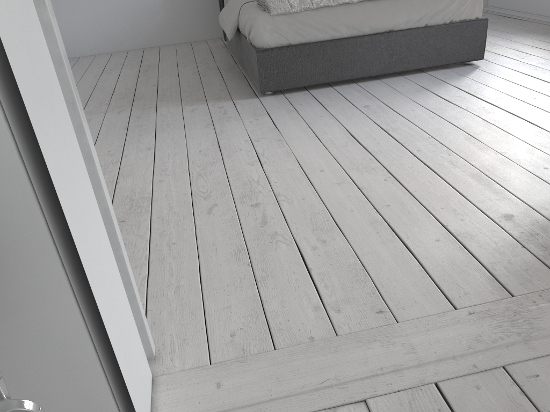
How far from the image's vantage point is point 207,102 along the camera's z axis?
129 inches

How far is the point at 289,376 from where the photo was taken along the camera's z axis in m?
1.17

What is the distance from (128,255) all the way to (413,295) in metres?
0.99

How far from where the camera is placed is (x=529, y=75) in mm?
3128

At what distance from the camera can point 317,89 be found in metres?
3.31

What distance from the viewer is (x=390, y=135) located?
247 centimetres

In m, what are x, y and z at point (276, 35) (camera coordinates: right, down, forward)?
(0.01, -1.10, 3.08)

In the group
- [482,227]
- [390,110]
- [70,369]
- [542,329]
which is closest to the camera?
[70,369]

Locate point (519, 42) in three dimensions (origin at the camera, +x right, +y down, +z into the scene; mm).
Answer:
(2014, -1333, 3921)

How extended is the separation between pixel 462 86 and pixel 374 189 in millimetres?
1498

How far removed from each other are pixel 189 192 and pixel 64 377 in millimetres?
1272

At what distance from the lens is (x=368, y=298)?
4.60ft

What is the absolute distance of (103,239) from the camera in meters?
0.97

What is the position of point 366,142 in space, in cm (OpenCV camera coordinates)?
(46, -31, 242)

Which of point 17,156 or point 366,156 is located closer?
point 17,156

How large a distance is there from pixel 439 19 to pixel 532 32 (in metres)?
1.50

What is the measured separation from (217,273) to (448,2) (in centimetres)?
264

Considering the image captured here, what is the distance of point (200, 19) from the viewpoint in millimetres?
5292

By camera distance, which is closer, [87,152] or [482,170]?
[87,152]

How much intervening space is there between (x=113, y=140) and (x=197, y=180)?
2.81 feet

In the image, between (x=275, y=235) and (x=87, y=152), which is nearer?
(x=87, y=152)

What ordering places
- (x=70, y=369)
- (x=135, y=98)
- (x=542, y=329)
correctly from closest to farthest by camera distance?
(x=70, y=369)
(x=542, y=329)
(x=135, y=98)

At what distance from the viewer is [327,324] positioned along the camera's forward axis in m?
1.33
